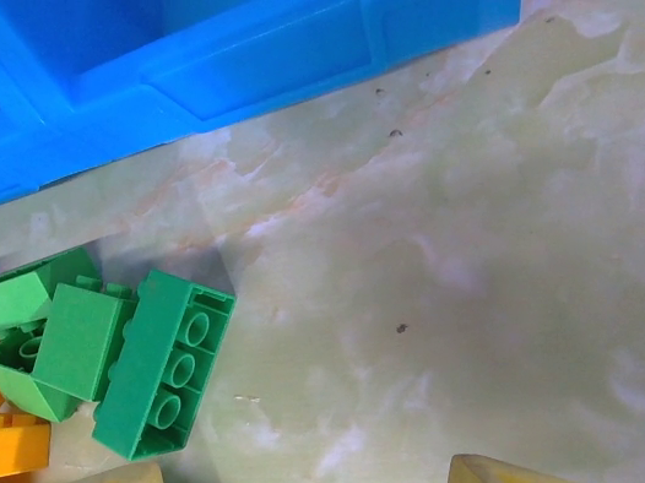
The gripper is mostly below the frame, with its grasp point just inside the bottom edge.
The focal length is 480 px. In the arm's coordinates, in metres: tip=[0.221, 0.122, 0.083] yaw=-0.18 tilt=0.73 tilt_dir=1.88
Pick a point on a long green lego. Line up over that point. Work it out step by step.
Long green lego: pixel (164, 364)
Going straight down, the gripper lands at: (390, 442)
Offset right in the image ~ -0.067 m
Offset up in the image ~ 0.027 m
Image right, in the arm's axes = (cos(yaw), sin(yaw)) = (cos(-0.18), sin(-0.18)) = (0.984, -0.179)
Image up, in the arm's axes = (-sin(yaw), cos(yaw)) = (0.179, 0.984)
Move = offset right * image right + offset up * image up = -0.067 * (0.984, -0.179) + 0.027 * (0.179, 0.984) = (-0.061, 0.039) m
New position = tip + move = (0.221, 0.122) + (-0.061, 0.039) = (0.160, 0.161) m
Length of the move = sqrt((-0.061)**2 + 0.039**2) = 0.072 m
Lined up to begin with (within 0.02 m)? 0.072 >= 0.02, so no
